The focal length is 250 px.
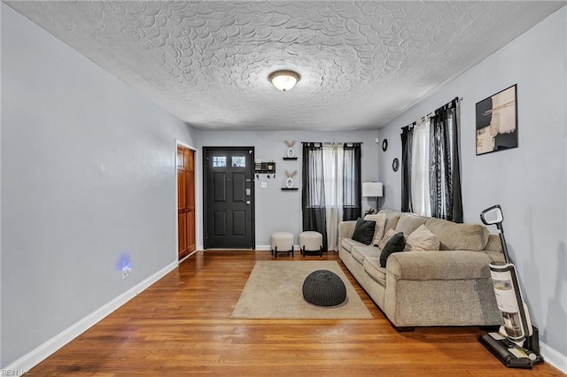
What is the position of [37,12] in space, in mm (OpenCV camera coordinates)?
(-1706, -1220, 1730)

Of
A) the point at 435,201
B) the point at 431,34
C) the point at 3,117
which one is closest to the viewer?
the point at 3,117

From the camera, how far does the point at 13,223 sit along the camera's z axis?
5.61ft

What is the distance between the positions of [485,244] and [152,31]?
3.37 meters

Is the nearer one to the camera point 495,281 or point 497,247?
point 495,281

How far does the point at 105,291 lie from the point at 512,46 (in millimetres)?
4395

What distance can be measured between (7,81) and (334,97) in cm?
308

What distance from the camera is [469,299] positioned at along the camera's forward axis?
2193 mm

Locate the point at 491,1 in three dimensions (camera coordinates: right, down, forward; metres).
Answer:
(1.35, -1.22, 1.62)

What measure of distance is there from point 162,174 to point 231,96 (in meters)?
1.60

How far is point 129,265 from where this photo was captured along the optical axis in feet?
9.71

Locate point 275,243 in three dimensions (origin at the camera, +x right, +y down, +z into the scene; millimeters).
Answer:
(-162, 1065, 4797)

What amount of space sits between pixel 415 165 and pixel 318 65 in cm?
220

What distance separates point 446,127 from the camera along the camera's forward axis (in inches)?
116

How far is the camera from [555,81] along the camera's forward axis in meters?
1.78

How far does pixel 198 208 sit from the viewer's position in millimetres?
5266

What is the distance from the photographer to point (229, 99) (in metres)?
3.38

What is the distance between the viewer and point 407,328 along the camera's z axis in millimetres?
2254

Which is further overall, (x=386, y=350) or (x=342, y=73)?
(x=342, y=73)

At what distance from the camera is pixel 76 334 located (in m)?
2.20

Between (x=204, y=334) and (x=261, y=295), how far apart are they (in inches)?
36.1

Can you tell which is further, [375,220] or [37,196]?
[375,220]

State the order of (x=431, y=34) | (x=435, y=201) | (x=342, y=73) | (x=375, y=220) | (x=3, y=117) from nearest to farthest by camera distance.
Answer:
1. (x=3, y=117)
2. (x=431, y=34)
3. (x=342, y=73)
4. (x=435, y=201)
5. (x=375, y=220)
